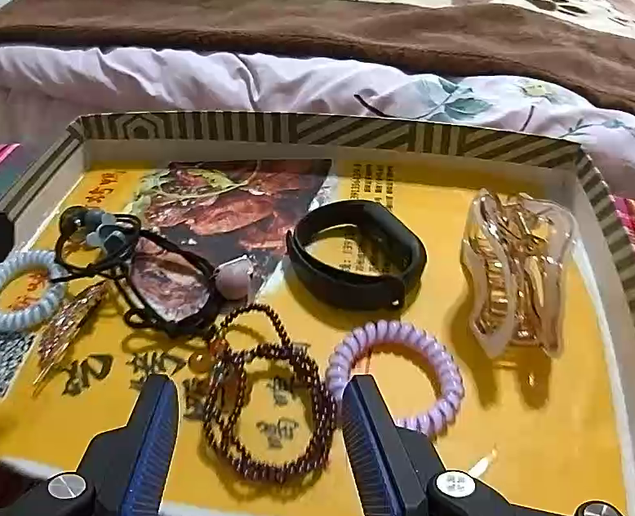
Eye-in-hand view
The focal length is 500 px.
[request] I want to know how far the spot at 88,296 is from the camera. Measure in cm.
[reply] ~22.3 cm
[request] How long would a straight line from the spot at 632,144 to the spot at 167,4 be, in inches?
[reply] ~26.7 in
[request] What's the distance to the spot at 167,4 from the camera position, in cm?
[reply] ~69.9 cm
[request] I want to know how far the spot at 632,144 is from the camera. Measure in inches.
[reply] ~17.4 in
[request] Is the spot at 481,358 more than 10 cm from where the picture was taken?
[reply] Yes
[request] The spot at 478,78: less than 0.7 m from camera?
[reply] Yes
